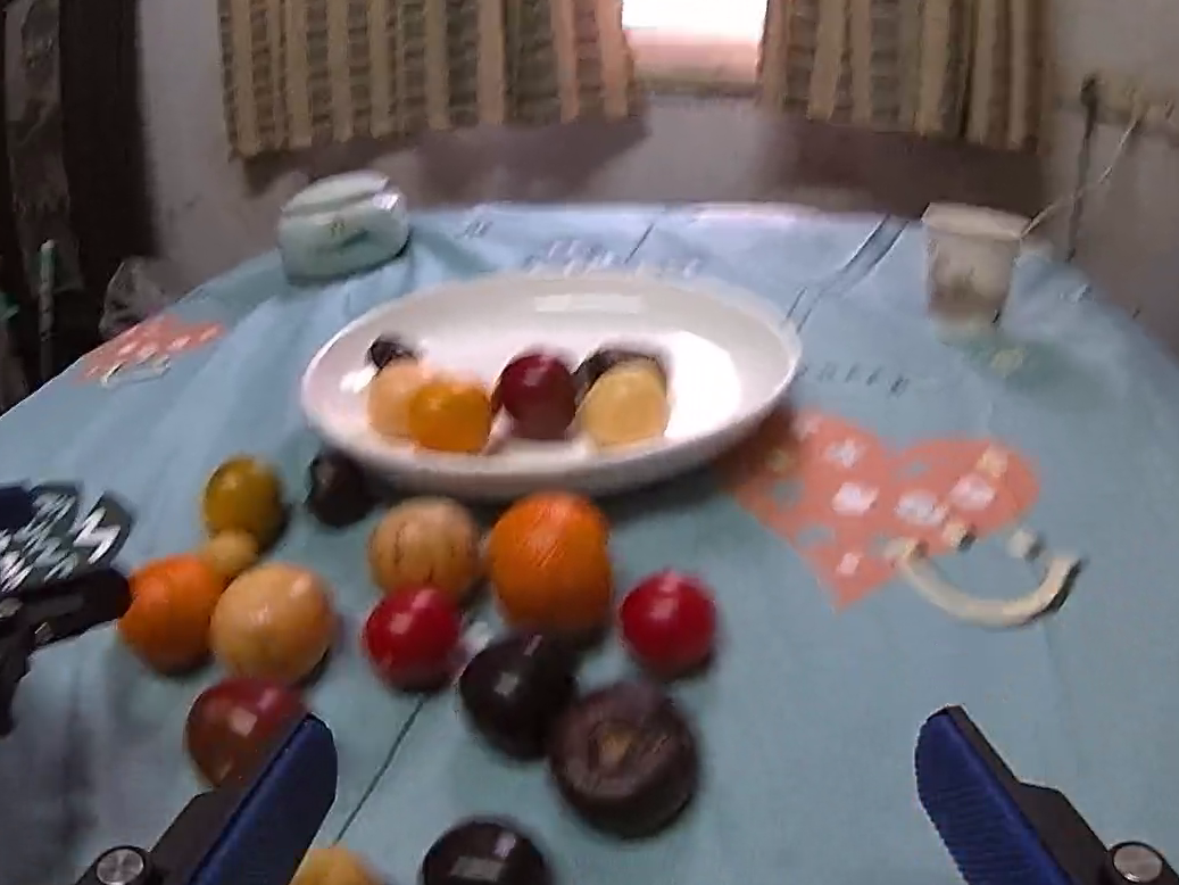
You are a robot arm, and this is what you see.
> A crop window is centered on the red fruit at pixel (667, 614). To re-center it on the paper cup at pixel (970, 245), which way should it slide, left or right?
Right.
> If this photo were rotated 180 degrees, which would then sit nearer the top edge, the paper cup at pixel (970, 245) or the red fruit at pixel (667, 614)?
The red fruit.
> To approach the red fruit at pixel (667, 614) from the side facing the paper cup at pixel (970, 245), do I come in from the right or left, in the camera view?
Right.
> Suppose a depth-based mist overlay is applied to the picture. Which of the paper cup at pixel (970, 245) or the red fruit at pixel (667, 614) would be hidden more by the mist?
The paper cup.
